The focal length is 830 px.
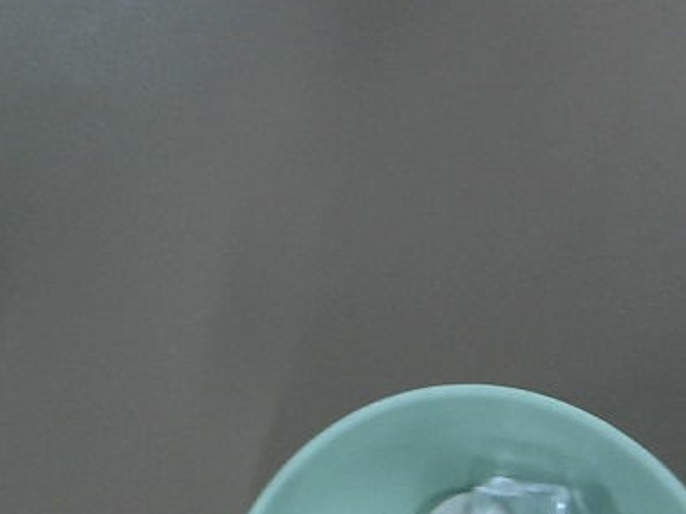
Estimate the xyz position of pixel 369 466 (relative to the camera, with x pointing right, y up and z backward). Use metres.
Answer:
(0.007, -0.059, -0.233)

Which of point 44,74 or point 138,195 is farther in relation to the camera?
point 44,74

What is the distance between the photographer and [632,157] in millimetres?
270

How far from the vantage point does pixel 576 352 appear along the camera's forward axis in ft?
0.853

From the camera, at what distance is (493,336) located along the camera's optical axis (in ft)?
0.887

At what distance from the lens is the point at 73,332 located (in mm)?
326

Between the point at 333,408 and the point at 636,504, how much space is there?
0.110 m

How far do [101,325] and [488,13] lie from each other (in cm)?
18.5

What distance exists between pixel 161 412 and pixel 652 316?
0.567 feet

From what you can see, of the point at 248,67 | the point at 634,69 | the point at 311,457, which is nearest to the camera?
the point at 311,457

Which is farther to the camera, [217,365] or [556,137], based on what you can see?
[217,365]

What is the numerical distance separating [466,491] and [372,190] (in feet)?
0.362

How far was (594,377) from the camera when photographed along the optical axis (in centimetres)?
25.6

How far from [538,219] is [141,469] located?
0.540 feet

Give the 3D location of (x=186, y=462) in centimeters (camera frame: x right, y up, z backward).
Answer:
(-5.4, -7.2, -29.6)

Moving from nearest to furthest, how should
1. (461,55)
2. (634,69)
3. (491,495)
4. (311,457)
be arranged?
(311,457)
(491,495)
(634,69)
(461,55)

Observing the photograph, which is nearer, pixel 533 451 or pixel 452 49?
pixel 533 451

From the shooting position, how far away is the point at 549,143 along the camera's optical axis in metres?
0.281

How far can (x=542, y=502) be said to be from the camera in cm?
24.0

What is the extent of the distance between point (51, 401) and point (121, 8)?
0.165m

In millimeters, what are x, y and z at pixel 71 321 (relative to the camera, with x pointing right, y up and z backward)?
(-104, -25, -328)

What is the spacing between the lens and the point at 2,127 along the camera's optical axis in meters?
0.366

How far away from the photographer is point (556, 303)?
26.6 centimetres
